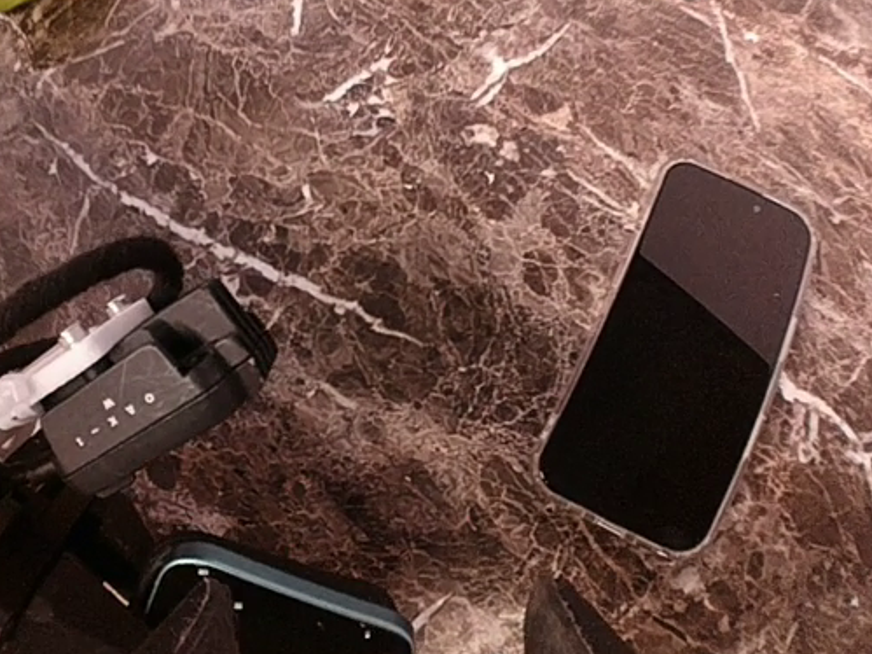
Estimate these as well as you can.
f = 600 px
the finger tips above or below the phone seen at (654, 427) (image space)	below
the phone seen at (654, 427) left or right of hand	right
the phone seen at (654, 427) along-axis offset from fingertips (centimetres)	9.7
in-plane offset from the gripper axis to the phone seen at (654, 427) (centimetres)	right 9.7, then down 3.6
